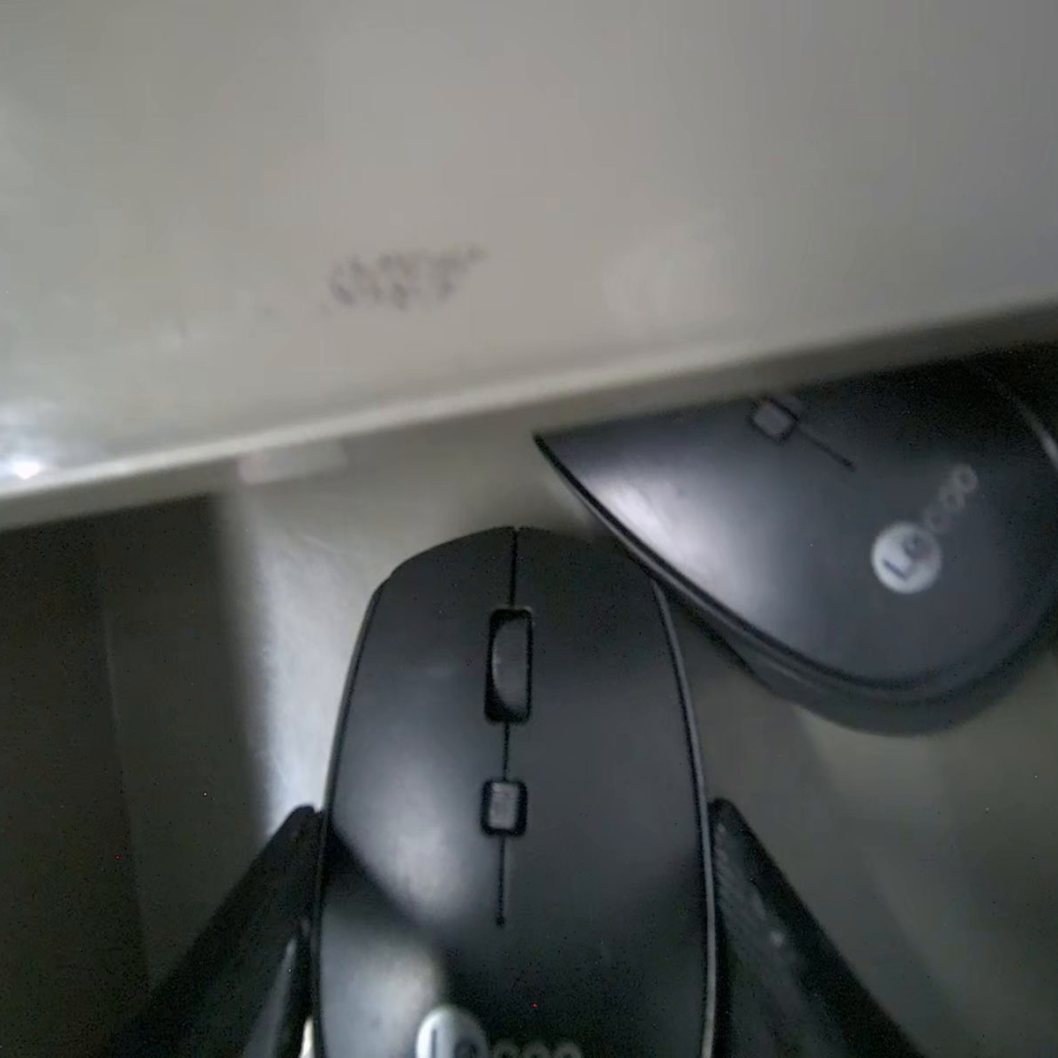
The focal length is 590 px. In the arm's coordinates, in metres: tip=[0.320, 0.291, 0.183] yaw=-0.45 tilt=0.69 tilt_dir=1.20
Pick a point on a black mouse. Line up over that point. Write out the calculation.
Black mouse: pixel (514, 887)
Spot straight below the gripper: (500, 851)
Error right in the image ≈ 0.004 m
Error up in the image ≈ 0.002 m
Image right, in the arm's axes = (cos(yaw), sin(yaw)) = (cos(-0.45), sin(-0.45)) = (0.900, -0.435)
Image up, in the arm's axes = (-sin(yaw), cos(yaw)) = (0.435, 0.900)
Move = error right · image right + error up · image up = 0.004 · (0.900, -0.435) + 0.002 · (0.435, 0.900) = (0.004, 0.000) m
New position = tip + move = (0.320, 0.291) + (0.004, 0.000) = (0.324, 0.291) m
Length of the move = √(0.004² + 0.000²) = 0.004 m
Already lined up (within 0.02 m)? 0.004 < 0.02, so yes
